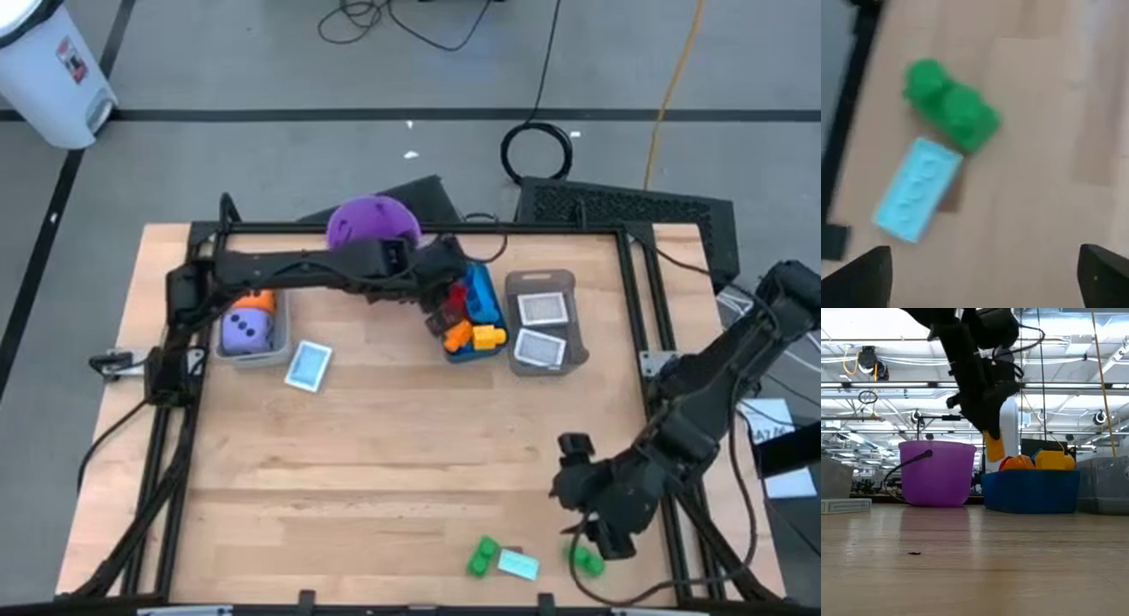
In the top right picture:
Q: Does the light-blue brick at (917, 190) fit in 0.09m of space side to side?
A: yes
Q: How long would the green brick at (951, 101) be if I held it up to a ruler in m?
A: 0.067m or so.
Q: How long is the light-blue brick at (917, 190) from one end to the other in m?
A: Roughly 0.067m at its longest.
